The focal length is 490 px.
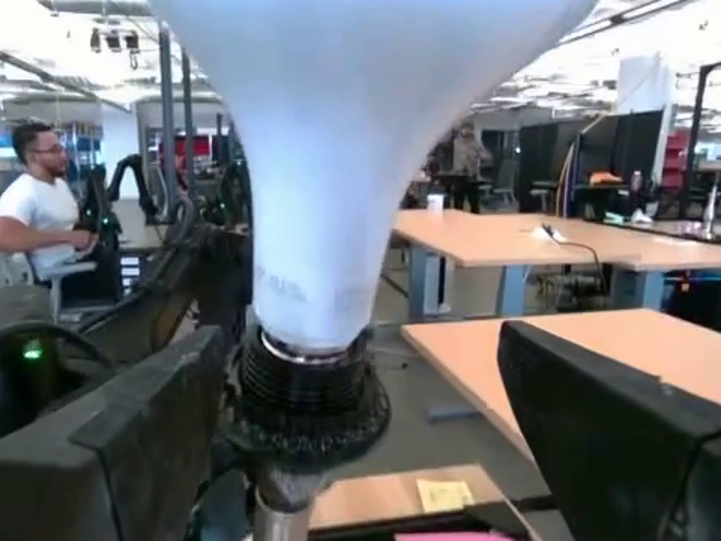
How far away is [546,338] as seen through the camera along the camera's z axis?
0.098 m

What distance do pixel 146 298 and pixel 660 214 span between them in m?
3.468

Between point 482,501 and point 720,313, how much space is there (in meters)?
2.139

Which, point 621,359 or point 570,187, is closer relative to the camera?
point 621,359

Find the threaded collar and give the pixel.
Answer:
(307,392)

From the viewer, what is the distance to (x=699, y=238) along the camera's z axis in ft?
8.169

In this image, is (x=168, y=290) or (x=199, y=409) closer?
(x=199, y=409)

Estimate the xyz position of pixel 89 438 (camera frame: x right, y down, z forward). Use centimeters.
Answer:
(-3.4, 2.1, 5.8)

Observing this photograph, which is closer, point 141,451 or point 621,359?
point 141,451

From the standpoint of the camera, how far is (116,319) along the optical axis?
347mm

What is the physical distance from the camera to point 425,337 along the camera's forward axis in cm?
115.5

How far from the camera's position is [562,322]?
1275 millimetres

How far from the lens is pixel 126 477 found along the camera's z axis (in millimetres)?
62

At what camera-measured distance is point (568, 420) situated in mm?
86

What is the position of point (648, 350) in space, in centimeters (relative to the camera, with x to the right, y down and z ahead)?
(60.9, 17.1, 109.1)

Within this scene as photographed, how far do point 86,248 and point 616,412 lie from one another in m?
2.729

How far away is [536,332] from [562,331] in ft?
3.897

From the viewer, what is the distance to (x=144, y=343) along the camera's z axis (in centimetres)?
33.6
